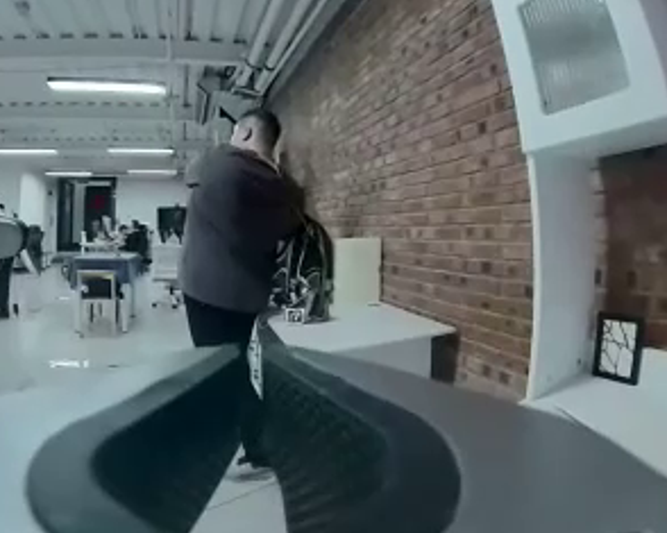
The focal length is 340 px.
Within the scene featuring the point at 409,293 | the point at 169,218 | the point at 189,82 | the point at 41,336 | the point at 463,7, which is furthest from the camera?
the point at 169,218

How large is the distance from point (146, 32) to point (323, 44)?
169.0cm

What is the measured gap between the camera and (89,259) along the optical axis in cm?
295.4

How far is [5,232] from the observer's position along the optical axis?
15.0 cm

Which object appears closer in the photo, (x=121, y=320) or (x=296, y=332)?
(x=296, y=332)

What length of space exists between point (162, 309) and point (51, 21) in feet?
11.48

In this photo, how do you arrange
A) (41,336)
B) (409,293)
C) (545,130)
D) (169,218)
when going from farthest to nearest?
(169,218), (41,336), (409,293), (545,130)

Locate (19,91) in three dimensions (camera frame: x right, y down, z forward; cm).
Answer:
(-354.2, -185.7, 253.9)

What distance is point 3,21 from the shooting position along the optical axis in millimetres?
1565

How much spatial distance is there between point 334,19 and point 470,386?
2.22 m

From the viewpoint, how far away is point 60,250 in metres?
3.36

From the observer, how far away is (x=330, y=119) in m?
2.19

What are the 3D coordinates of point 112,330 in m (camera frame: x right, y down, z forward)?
(-2.241, 0.759, 3.161)

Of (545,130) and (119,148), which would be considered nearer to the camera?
(545,130)

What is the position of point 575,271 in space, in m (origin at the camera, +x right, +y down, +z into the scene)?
(0.542, 0.030, 0.738)

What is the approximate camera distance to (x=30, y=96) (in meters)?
2.69

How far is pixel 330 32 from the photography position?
2029 millimetres

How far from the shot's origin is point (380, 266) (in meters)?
1.79

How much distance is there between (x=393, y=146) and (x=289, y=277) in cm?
79.2

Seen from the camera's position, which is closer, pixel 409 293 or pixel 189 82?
pixel 409 293

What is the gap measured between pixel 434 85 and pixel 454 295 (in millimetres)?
829

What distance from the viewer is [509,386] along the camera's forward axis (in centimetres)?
112.5

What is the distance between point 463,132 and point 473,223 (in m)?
0.33
